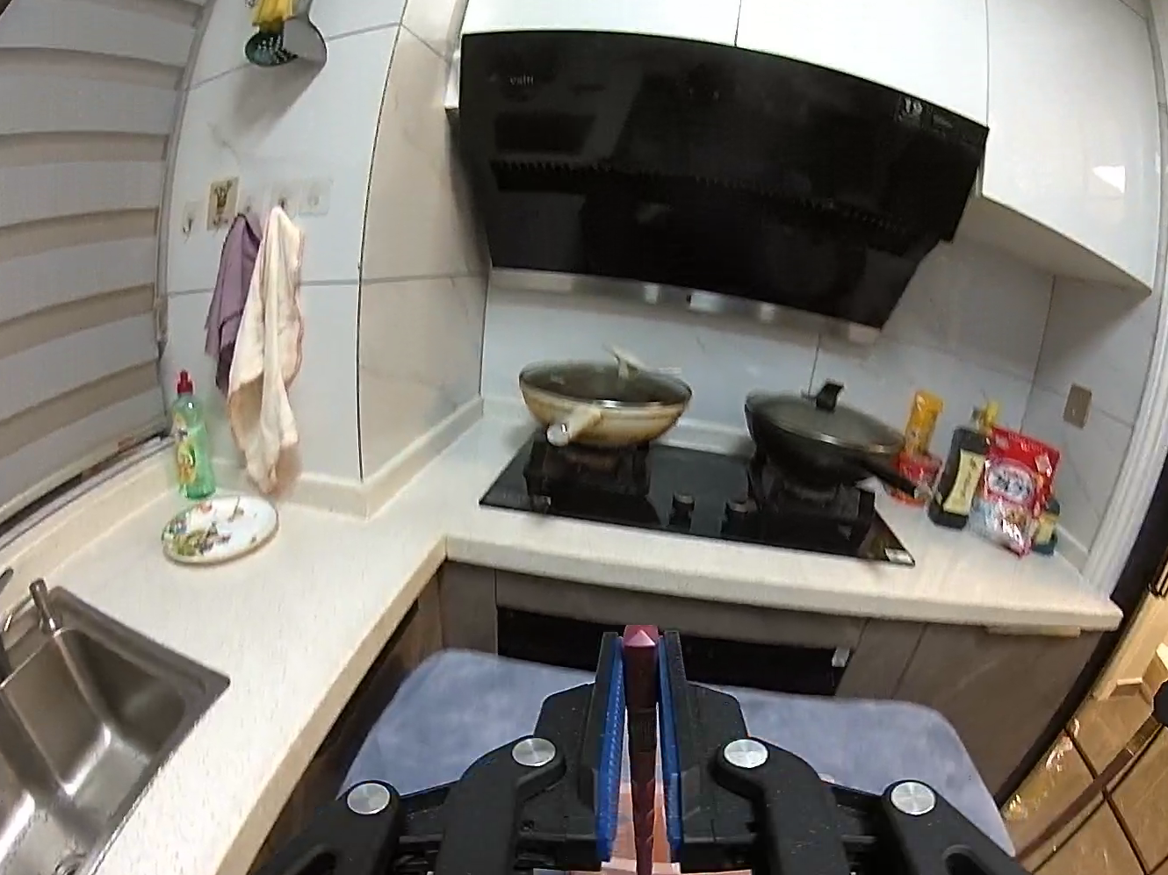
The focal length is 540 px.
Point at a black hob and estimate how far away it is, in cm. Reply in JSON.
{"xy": [694, 501], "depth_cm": 90.2}
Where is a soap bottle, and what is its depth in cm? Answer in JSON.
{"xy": [962, 469], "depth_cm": 99.6}
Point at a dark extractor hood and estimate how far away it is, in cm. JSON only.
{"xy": [709, 168], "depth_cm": 76.9}
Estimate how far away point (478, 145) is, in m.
0.75
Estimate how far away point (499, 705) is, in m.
0.56
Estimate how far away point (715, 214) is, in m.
0.93
